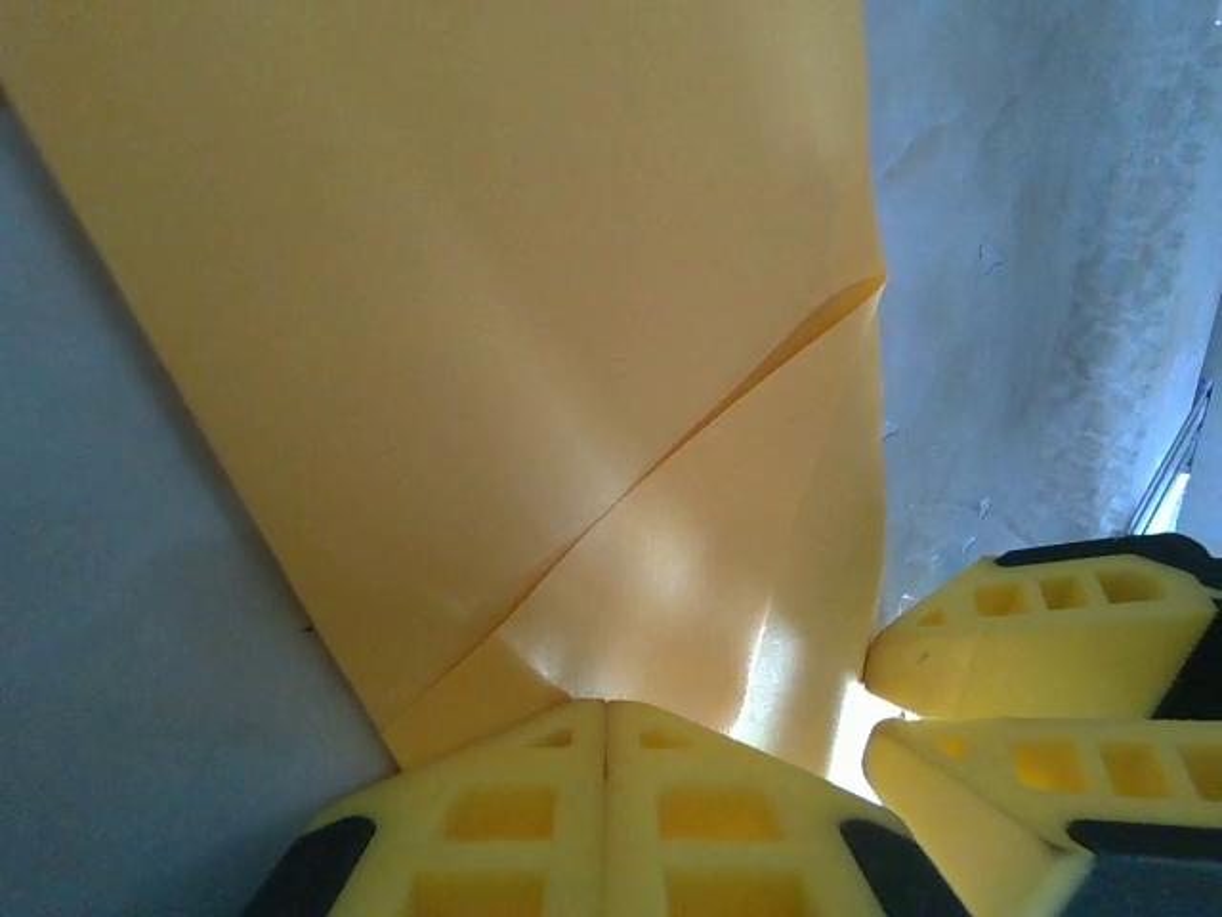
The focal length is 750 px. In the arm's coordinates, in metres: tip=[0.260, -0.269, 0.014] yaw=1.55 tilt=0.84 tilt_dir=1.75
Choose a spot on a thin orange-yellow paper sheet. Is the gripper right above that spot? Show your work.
Thin orange-yellow paper sheet: at (499, 285)
Going straight down, the gripper lands at: (593, 732)
Error right in the image ≈ -0.014 m
Error up in the image ≈ 0.056 m
Image right, in the arm's axes = (cos(yaw), sin(yaw)) = (cos(1.55), sin(1.55)) = (0.021, 1.000)
Image up, in the arm's axes = (-sin(yaw), cos(yaw)) = (-1.000, 0.021)
Move = error right × image right + error up × image up = -0.014 × (0.021, 1.000) + 0.056 × (-1.000, 0.021) = (-0.056, -0.013) m
Goal = tip + move = (0.260, -0.269) + (-0.056, -0.013) = (0.204, -0.282) m
Length of the move = √((-0.056)² + (-0.013)²) = 0.057 m
Lined up (within 0.02 m)? 0.057 ≥ 0.02, so no
